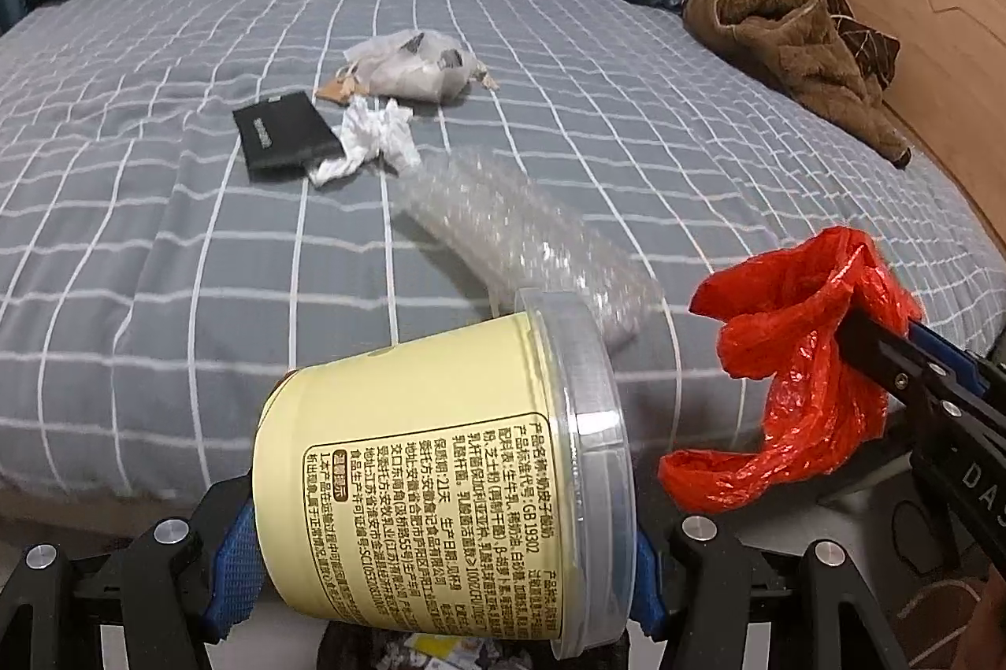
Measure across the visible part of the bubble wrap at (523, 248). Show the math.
Physical size ≈ 14.4 cm
Opposite edges: (420, 167), (633, 335)
Size in pixels = √((633 − 420)² + (335 − 167)²) = 271 px
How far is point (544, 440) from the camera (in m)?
0.07
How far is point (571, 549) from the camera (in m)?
0.07
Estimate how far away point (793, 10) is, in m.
0.54
